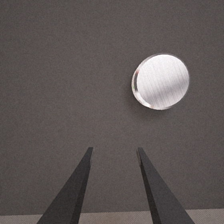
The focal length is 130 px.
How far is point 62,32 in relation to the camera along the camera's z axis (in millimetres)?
217

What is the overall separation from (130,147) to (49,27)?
0.257m

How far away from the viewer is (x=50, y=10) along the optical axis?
21.4cm

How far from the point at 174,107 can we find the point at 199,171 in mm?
134

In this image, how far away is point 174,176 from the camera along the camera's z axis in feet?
0.800

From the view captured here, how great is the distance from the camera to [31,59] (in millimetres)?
225

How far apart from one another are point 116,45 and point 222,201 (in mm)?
361

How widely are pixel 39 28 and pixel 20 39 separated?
0.130 feet

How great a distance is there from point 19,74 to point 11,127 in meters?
0.103

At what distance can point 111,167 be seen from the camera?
246 millimetres

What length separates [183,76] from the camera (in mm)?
186

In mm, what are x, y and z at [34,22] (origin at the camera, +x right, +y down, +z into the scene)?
(-134, -155, 217)

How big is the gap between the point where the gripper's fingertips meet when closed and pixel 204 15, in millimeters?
264

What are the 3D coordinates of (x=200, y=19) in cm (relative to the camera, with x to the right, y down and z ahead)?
(14.5, -15.2, 20.7)

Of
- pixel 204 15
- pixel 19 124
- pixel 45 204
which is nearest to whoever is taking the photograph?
pixel 204 15

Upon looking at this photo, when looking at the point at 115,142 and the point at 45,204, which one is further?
the point at 45,204

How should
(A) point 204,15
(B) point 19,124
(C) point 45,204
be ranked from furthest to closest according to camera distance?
(C) point 45,204
(B) point 19,124
(A) point 204,15

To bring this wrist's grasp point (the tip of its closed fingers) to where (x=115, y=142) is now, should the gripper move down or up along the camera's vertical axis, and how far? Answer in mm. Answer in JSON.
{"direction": "down", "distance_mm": 32}

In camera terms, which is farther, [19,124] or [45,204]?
[45,204]

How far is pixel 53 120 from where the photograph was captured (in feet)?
0.781

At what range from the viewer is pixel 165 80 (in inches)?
7.39

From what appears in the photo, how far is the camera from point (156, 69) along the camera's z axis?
0.186 metres

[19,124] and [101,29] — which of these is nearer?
[101,29]

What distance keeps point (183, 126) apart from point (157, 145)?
0.058 meters

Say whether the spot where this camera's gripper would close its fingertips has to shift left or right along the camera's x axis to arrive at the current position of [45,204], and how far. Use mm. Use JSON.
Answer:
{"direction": "left", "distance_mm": 142}

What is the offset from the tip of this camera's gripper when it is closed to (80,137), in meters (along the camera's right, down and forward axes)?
(-0.063, 0.021, 0.149)

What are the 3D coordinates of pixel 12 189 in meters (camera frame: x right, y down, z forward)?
(-0.205, 0.159, 0.260)
